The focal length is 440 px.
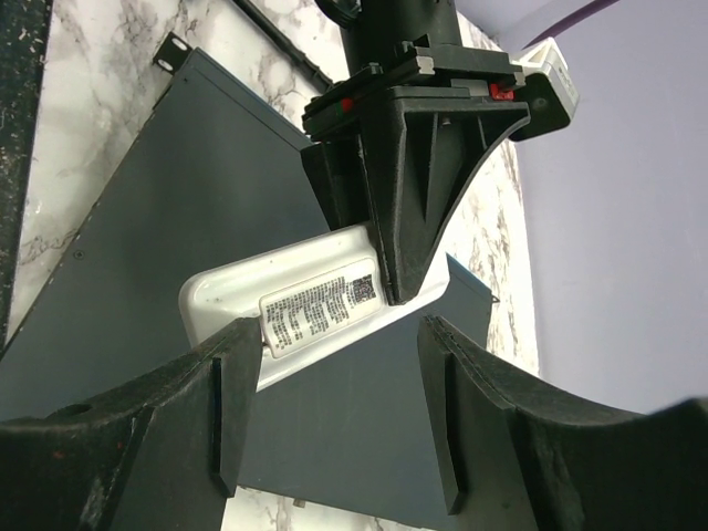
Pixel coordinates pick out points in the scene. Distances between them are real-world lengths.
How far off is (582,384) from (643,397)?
0.279 ft

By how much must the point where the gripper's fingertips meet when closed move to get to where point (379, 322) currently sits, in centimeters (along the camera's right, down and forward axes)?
(1.6, 0.5, 4.7)

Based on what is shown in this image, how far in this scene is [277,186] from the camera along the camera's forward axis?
1.214 ft

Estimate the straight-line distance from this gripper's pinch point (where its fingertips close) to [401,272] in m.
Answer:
0.046

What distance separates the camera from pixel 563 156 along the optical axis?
74.9cm

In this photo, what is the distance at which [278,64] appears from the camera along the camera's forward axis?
1.467ft

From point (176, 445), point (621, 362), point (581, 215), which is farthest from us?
point (581, 215)

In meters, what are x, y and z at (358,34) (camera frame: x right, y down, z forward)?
(0.001, -0.107, 0.197)

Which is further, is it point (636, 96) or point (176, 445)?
point (636, 96)

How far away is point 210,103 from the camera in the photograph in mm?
338

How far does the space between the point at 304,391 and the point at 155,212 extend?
177mm

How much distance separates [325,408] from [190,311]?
0.245m

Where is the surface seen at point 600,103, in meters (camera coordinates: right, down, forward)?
(0.402, -0.272, 0.711)

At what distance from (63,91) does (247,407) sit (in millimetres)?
305

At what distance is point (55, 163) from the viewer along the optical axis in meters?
0.297

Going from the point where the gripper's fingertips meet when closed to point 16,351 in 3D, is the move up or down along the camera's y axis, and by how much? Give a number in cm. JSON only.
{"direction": "down", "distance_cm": 2.6}

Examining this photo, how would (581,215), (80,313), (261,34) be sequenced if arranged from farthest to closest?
(581,215), (261,34), (80,313)

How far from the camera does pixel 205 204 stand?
1.059ft

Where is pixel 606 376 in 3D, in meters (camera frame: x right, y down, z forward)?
(0.382, 0.167, 0.658)

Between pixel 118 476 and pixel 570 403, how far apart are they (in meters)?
0.070

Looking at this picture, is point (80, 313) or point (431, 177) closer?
point (431, 177)

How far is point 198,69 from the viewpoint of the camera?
335mm

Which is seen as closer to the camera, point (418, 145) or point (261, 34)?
point (418, 145)

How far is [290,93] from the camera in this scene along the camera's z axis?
17.81 inches

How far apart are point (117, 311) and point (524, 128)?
277 millimetres

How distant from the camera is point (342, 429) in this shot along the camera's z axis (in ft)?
1.221

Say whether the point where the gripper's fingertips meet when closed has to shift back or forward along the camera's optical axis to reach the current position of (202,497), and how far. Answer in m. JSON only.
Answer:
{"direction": "back", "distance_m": 0.059}
